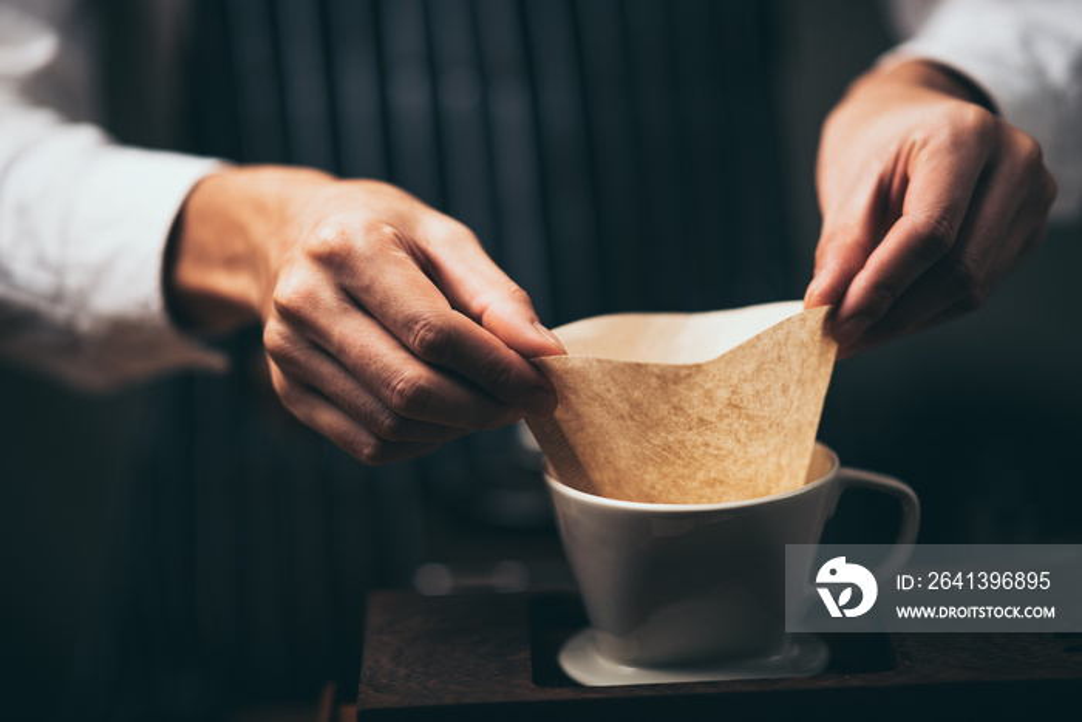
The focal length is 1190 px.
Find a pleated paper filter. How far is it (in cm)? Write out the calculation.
Pixel: (687, 404)
Opposite edges: (529, 425), (829, 379)
Size in the image = √((829 − 529)² + (425 − 379)²) = 304 px
True size ≈ 12.0 cm
Depth = focal length × true size ÷ size in the image = 1190 × 12.0 ÷ 304 = 47.0 cm
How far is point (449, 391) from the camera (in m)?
0.48
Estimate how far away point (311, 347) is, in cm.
51.9
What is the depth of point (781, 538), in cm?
46.4
